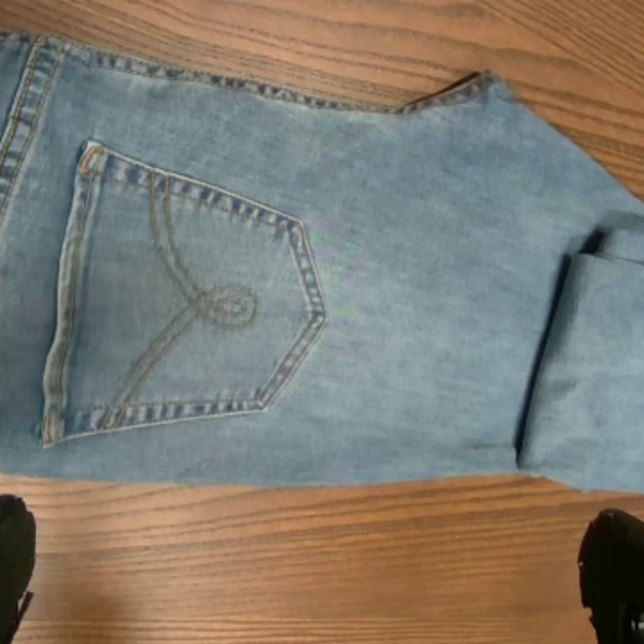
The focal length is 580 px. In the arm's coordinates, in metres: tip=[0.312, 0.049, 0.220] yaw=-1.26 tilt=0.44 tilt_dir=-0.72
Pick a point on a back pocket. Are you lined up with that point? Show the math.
Back pocket: pixel (192, 305)
Going straight down, the gripper lands at: (146, 291)
Error right in the picture: about 0.023 m
Error up in the picture: about -0.009 m
Picture right, in the arm's axes = (cos(yaw), sin(yaw)) = (cos(-1.26), sin(-1.26)) = (0.306, -0.952)
Picture up, in the arm's axes = (-sin(yaw), cos(yaw)) = (0.952, 0.306)
Move = error right * picture right + error up * picture up = 0.023 * (0.306, -0.952) + (-0.009) * (0.952, 0.306) = (-0.002, -0.025) m
Goal = tip + move = (0.312, 0.049) + (-0.002, -0.025) = (0.310, 0.024) m
Distance to move = sqrt((-0.002)^2 + (-0.025)^2) = 0.025 m
Lined up (within 0.02 m)? 0.025 >= 0.02, so no
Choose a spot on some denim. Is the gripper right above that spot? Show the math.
Denim: pixel (144, 271)
Going straight down, the gripper lands at: (146, 291)
Error right in the picture: about 0.000 m
Error up in the picture: about 0.010 m
Picture right, in the arm's axes = (cos(yaw), sin(yaw)) = (cos(-1.26), sin(-1.26)) = (0.306, -0.952)
Picture up, in the arm's axes = (-sin(yaw), cos(yaw)) = (0.952, 0.306)
Move = error right * picture right + error up * picture up = 0.000 * (0.306, -0.952) + 0.010 * (0.952, 0.306) = (0.010, 0.003) m
Goal = tip + move = (0.312, 0.049) + (0.010, 0.003) = (0.322, 0.052) m
Distance to move = sqrt(0.010^2 + 0.003^2) = 0.010 m
Lined up (within 0.02 m)? 0.010 < 0.02, so yes
